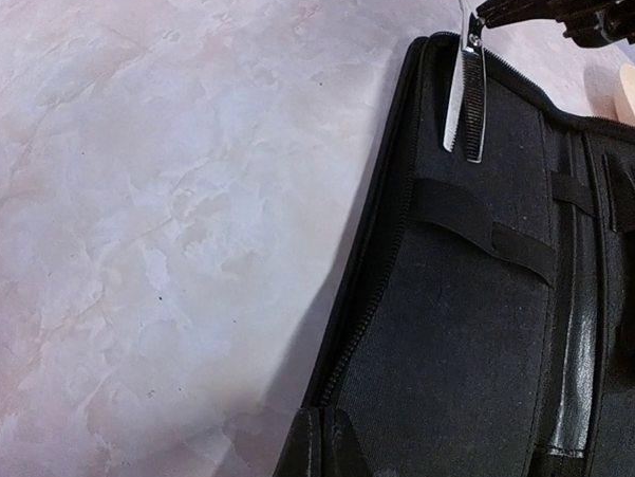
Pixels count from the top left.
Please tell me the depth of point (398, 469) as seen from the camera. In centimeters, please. 10.3 centimetres.
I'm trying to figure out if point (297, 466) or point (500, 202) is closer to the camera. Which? Point (297, 466).
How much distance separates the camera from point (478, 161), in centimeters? 15.5 centimetres.
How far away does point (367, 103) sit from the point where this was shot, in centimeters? 15.8 centimetres.
